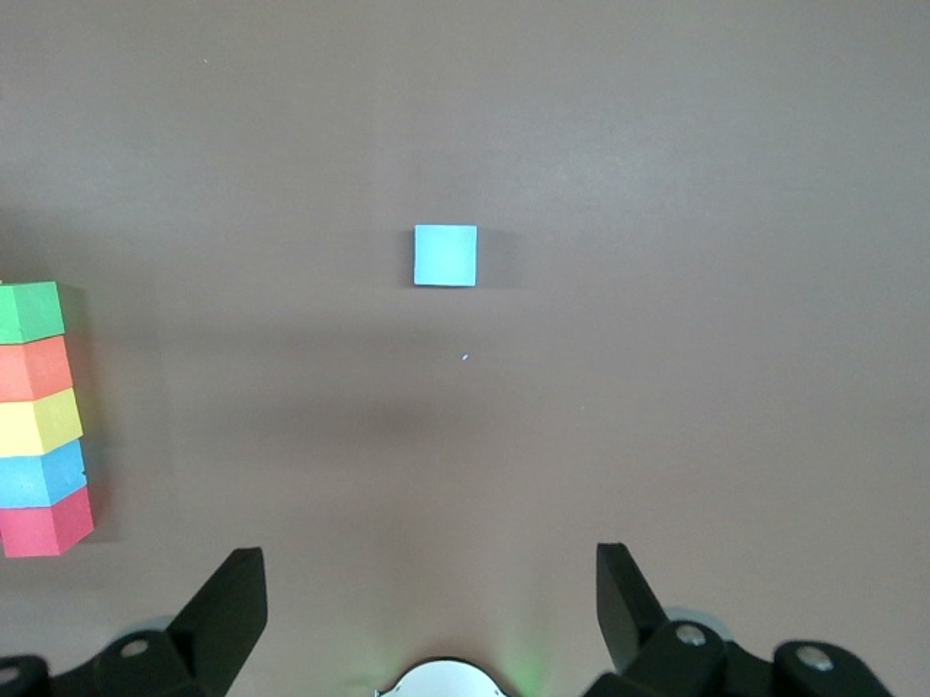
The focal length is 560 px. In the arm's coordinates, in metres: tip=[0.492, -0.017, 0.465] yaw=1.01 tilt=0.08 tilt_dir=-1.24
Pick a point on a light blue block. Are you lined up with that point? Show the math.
Light blue block: at (443, 247)
Going straight down, the gripper lands at: (475, 329)
Gap right in the image ≈ -0.028 m
Gap up in the image ≈ 0.090 m
Image right, in the arm's axes = (cos(yaw), sin(yaw)) = (cos(1.01), sin(1.01)) = (0.532, 0.847)
Image up, in the arm's axes = (-sin(yaw), cos(yaw)) = (-0.847, 0.532)
Move = gap right · image right + gap up · image up = -0.028 · (0.532, 0.847) + 0.090 · (-0.847, 0.532) = (-0.091, 0.024) m
New position = tip + move = (0.492, -0.017) + (-0.091, 0.024) = (0.401, 0.007) m
Length of the move = √((-0.091)² + 0.024²) = 0.094 m
Lined up (within 0.02 m)? 0.094 ≥ 0.02, so no
